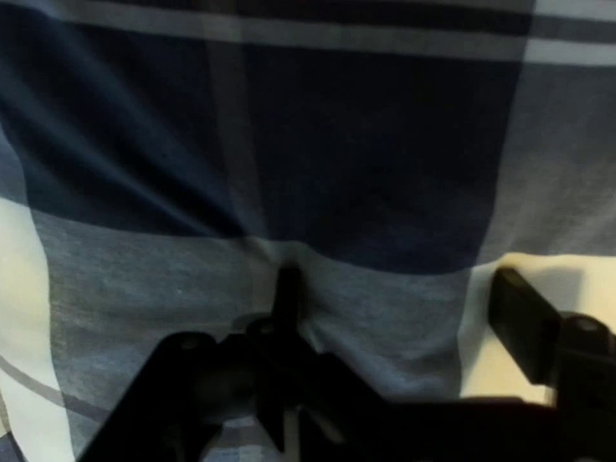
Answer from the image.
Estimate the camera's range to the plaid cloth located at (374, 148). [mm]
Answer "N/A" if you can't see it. about 131 mm
